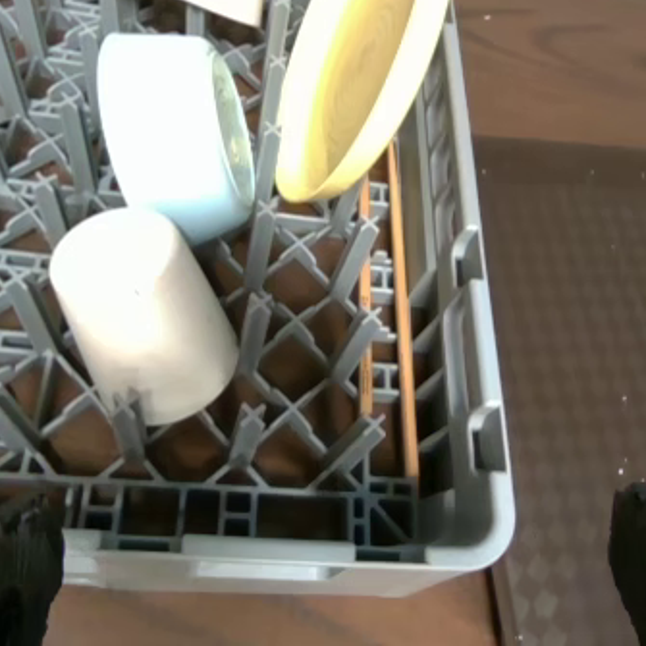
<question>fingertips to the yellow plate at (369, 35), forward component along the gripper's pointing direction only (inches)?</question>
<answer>12.8in</answer>
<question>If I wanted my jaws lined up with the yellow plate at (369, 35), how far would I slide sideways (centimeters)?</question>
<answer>right 2.3cm</answer>
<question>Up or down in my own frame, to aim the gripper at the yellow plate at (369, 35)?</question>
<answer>up</answer>
